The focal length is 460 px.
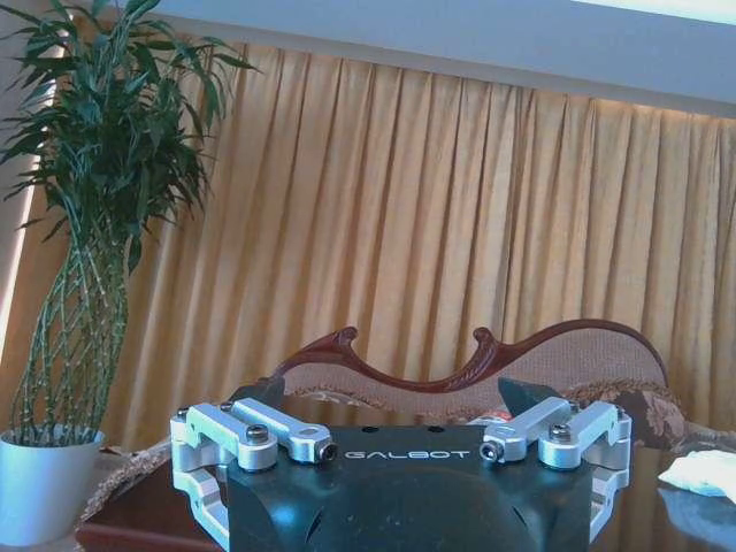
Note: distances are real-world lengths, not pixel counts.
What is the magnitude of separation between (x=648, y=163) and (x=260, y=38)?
2.267 m

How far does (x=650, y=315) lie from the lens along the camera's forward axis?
2473 mm

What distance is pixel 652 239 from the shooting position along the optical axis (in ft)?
8.296

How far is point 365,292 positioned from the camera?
2430 millimetres

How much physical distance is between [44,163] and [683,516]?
2.197 meters

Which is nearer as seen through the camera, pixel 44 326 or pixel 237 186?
pixel 44 326

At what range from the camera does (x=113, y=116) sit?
64.46 inches

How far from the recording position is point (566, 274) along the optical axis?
2484 millimetres

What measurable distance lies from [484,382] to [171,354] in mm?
1591

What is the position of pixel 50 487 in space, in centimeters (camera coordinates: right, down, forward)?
(-112.8, 72.3, 157.4)

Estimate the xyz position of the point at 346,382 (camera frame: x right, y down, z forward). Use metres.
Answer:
(-0.095, 0.400, 1.796)

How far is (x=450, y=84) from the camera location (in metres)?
2.528

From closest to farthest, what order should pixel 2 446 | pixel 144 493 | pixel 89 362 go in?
pixel 144 493 < pixel 2 446 < pixel 89 362

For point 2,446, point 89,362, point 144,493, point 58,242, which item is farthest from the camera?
point 58,242

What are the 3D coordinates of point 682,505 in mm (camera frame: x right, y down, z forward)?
(312, 224, 449)

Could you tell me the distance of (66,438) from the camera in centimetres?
167.7

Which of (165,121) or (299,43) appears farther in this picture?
(299,43)

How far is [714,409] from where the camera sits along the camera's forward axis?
7.908 feet

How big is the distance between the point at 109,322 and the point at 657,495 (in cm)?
181.7

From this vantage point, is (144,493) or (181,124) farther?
(181,124)

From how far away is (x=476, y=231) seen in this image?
244.7 cm

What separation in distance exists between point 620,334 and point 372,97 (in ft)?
5.708

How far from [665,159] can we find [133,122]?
2709 mm
